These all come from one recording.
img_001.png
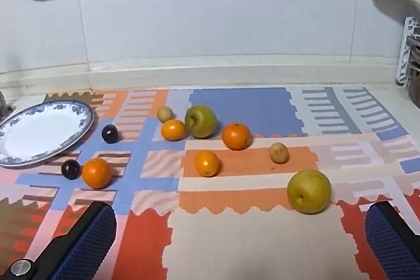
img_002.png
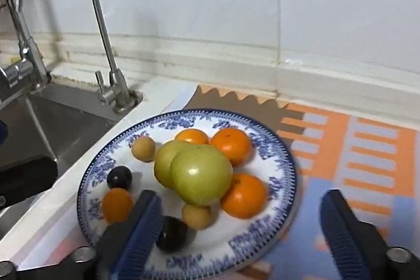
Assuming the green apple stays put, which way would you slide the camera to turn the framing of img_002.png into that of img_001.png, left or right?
left

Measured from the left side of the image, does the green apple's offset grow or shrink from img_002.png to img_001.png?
grow

